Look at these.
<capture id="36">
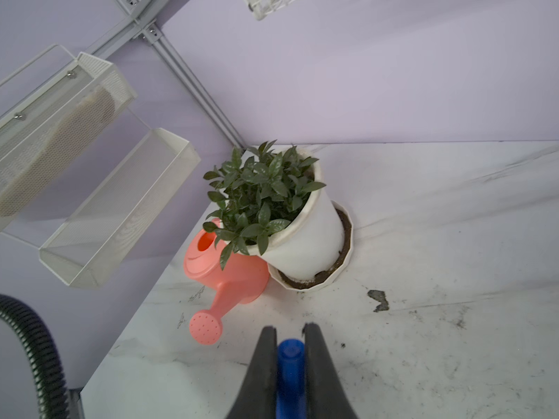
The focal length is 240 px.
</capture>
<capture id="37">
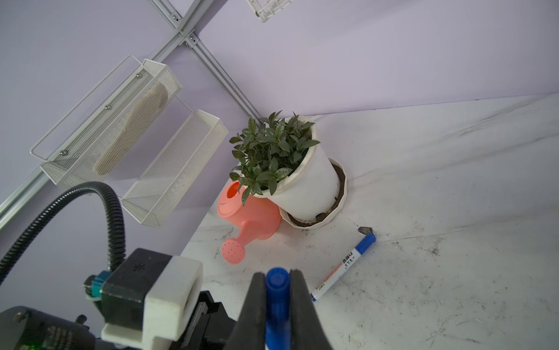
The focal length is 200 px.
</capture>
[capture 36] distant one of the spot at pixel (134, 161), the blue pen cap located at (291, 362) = The spot at pixel (134, 161).
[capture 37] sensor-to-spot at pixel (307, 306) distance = 2.8 inches.
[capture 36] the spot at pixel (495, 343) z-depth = 9.1 inches.
